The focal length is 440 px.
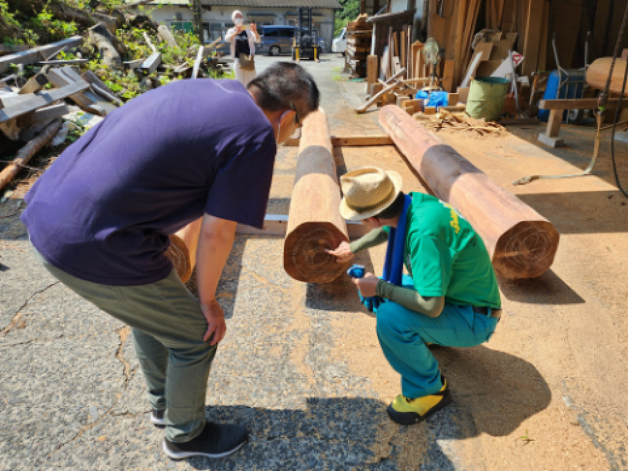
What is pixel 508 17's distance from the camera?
29.6 feet

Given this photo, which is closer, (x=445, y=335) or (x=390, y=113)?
(x=445, y=335)

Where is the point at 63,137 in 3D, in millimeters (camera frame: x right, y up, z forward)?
(-3527, 1382, 6164)

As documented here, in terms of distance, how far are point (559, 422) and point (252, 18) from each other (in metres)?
36.5

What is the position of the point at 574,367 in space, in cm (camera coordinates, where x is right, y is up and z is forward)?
(147, -74, 248)

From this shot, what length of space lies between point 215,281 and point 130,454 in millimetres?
1031

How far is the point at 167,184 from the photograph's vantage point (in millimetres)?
1437

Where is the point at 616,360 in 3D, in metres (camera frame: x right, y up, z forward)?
(1.74, -0.72, 2.52)

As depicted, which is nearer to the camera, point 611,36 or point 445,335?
point 445,335

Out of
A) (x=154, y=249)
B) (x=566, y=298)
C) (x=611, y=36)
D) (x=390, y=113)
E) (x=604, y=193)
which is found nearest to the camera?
(x=154, y=249)

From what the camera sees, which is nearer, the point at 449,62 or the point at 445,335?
the point at 445,335

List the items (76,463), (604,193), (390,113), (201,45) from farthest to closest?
(201,45), (390,113), (604,193), (76,463)

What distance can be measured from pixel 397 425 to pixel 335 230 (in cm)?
122

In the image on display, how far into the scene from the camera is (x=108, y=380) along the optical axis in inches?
95.3

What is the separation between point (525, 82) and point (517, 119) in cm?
94

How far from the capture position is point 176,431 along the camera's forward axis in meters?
1.88

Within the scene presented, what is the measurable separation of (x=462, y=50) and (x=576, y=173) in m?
5.10

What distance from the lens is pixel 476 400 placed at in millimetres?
2262

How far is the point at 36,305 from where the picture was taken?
3062 mm

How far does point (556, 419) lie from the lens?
2.14 metres

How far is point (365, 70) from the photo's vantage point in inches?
623

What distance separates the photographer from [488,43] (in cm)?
887

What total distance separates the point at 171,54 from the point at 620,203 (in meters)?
11.6
